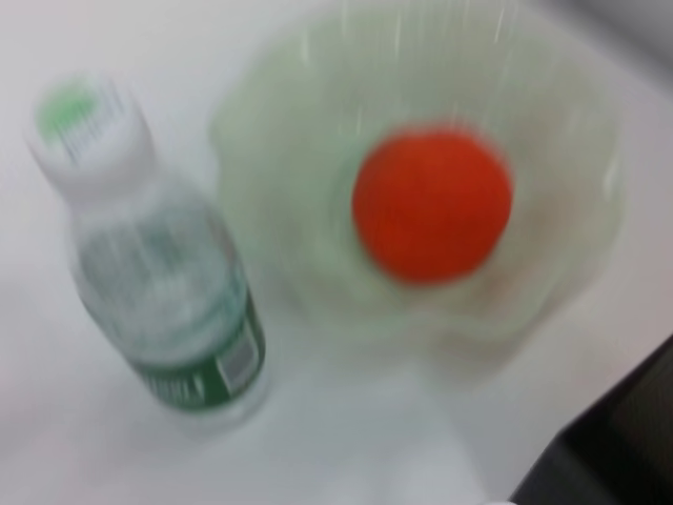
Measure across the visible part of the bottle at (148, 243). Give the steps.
True span ≈ 5.5 cm
Endpoints: (71, 271), (221, 218)
Apparent span = √((221 - 71)² + (271 - 218)²) = 159 px
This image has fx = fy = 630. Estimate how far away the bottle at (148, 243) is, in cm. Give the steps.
Depth = focal length × true span / apparent span = 630 × 5.5 / 159 = 21.8 cm
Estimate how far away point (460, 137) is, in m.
0.319
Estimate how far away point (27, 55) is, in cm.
46.2
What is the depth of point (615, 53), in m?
0.431
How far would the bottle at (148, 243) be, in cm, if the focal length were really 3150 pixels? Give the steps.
Depth = focal length × true span / apparent span = 3150 × 5.5 / 159 = 109.0 cm
